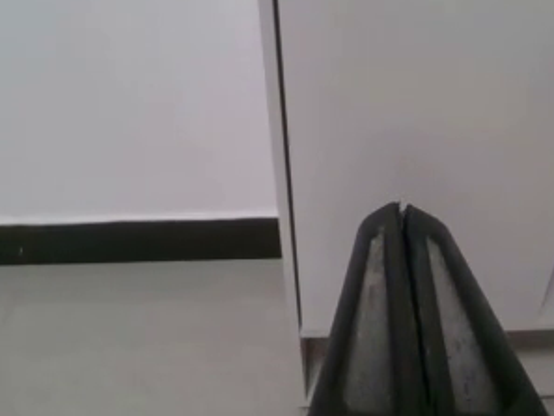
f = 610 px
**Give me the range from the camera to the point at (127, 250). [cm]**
The distance from the camera to the point at (127, 250) is 102 cm.

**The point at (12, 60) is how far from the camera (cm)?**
The depth of the point at (12, 60) is 85 cm.

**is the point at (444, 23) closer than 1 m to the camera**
Yes.

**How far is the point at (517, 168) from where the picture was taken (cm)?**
The distance between the lens and the point at (517, 168) is 54 cm.

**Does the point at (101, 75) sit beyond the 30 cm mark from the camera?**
Yes.

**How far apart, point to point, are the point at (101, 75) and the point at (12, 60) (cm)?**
The 3D distance between the point at (101, 75) and the point at (12, 60) comes to 11 cm.

